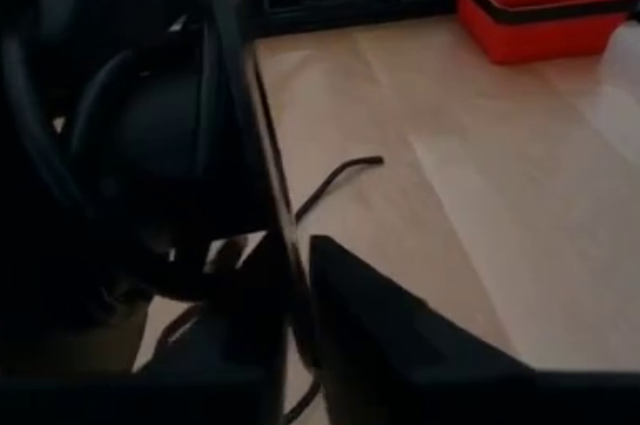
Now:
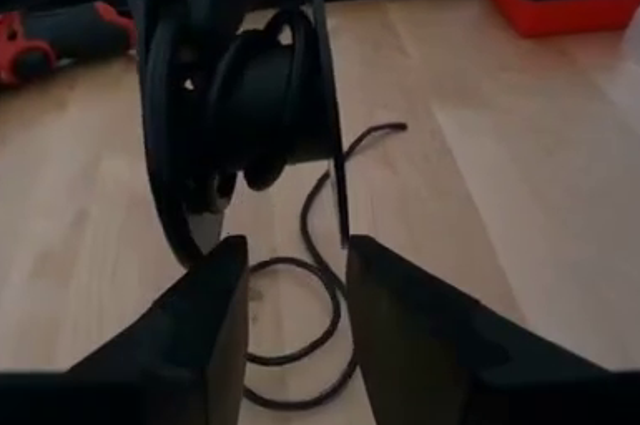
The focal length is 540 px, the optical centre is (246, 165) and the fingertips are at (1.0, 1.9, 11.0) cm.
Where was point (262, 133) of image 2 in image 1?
[171, 181]
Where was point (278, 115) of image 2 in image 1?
[190, 155]
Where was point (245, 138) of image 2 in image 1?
[145, 186]
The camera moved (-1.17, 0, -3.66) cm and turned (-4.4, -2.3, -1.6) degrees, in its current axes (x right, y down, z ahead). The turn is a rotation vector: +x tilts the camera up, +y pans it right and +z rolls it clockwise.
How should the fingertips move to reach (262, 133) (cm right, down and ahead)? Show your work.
In image 1: (171, 181)
Lens distortion: small
Corrected for the turn = (171, 181) rotated by (4.4, 2.3, 1.6) degrees = (193, 138)
Parallax in x = 193 - 262 = -69 px
Pixels from centre = 193 - 246 = -53 px
Depth = (focal length * move right - pixels from centre * move ahead) / parallax = (540 * (-1.17) - (-53) * (-3.66)) / (-69) = (-631.8 - 193.98) / (-69) = -825.78 / (-69) = 12.0 cm
Right of the camera = (x - centre x) * depth / focal length = (262 - 246) * 12.0 / 540 = 0.4 cm
Down from the camera = (y - centre y) * depth / focal length = (133 - 165) * 12.0 / 540 = -0.7 cm
Offset = (right, down, depth) - fingertips = (0.4, -0.7, 12.0) - (1.0, 1.9, 11.0) = (-0.6, -2.6, 1.0) cm
Is that point where the fingertips would close? no
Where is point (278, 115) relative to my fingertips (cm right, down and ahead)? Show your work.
In image 1: (190, 155)
Lens distortion: small
Corrected for the turn = (190, 155) rotated by (4.4, 2.3, 1.6) degrees = (213, 112)
Parallax in x = 213 - 278 = -65 px
Pixels from centre = 213 - 246 = -33 px
Depth = (focal length * move right - pixels from centre * move ahead) / parallax = (540 * (-1.17) - (-33) * (-3.66)) / (-65) = (-631.8 - 120.78) / (-65) = -752.58 / (-65) = 11.6 cm
Right of the camera = (x - centre x) * depth / focal length = (278 - 246) * 11.6 / 540 = 0.7 cm
Down from the camera = (y - centre y) * depth / focal length = (115 - 165) * 11.6 / 540 = -1.1 cm
Offset = (right, down, depth) - fingertips = (0.7, -1.1, 11.6) - (1.0, 1.9, 11.0) = (-0.3, -3.0, 0.6) cm
Is that point where the fingertips would close? no
